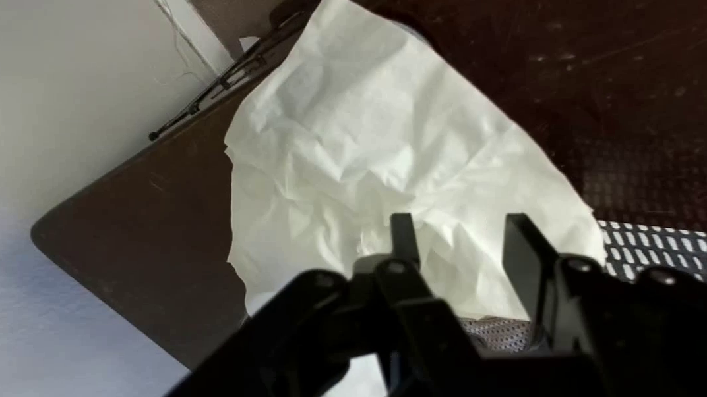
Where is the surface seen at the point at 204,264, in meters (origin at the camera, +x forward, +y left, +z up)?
(0.463, 0.140, -0.062)

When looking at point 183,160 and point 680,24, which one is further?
point 183,160

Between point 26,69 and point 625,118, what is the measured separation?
0.905 m

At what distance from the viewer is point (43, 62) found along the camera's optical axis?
84.9 centimetres

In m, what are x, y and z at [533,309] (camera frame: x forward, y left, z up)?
(0.142, -0.054, -0.033)

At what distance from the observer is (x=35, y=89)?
0.823 meters

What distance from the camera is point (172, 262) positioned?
472 mm

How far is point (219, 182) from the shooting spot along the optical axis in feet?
1.277

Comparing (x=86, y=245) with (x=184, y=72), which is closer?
(x=86, y=245)

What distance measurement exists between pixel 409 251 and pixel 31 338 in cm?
75.4

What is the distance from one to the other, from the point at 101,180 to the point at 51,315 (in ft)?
1.405

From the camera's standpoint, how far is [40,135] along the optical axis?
0.805m

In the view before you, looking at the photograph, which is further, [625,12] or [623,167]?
[623,167]

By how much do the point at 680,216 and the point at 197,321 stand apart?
1.499 ft

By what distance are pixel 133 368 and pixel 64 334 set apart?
123 millimetres

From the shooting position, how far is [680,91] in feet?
0.850

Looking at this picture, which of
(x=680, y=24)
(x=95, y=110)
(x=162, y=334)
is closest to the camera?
(x=680, y=24)

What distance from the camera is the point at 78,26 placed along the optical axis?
930mm

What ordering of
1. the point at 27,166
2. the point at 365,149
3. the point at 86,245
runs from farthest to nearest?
the point at 27,166 → the point at 86,245 → the point at 365,149

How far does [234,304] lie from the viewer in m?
0.494

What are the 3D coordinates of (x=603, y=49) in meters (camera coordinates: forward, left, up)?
(0.256, -0.136, 0.082)

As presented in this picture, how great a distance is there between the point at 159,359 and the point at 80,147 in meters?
0.391

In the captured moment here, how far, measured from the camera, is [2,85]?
781mm
